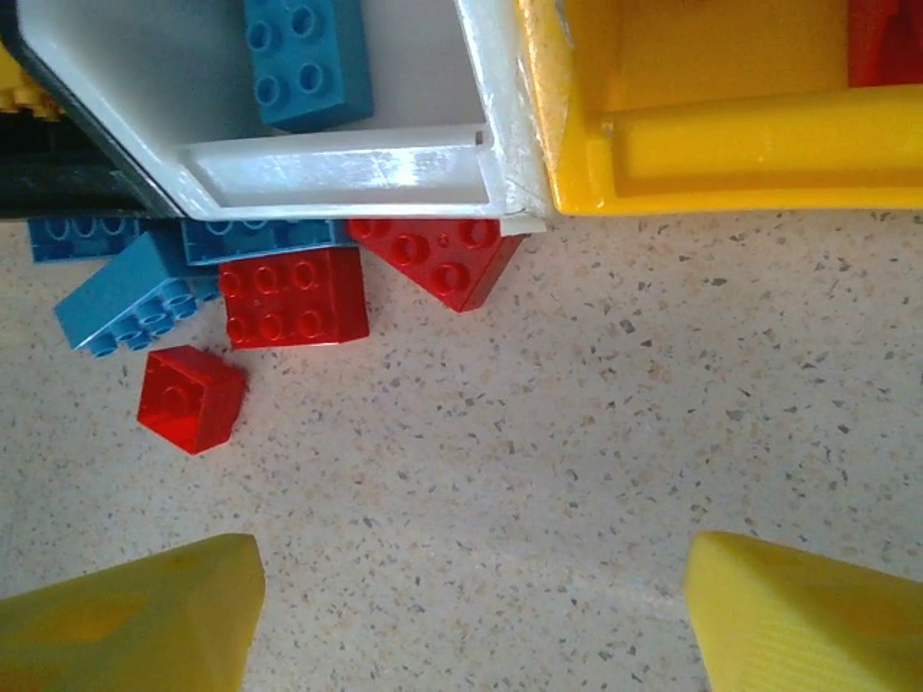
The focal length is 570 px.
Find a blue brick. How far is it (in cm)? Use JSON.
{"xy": [312, 80], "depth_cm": 17.2}
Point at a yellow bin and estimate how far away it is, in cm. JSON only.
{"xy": [626, 123], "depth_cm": 11.9}
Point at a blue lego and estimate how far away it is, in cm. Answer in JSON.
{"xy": [212, 241], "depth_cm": 19.8}
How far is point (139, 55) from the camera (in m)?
0.152
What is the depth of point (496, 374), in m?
0.190
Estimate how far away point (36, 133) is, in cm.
22.7
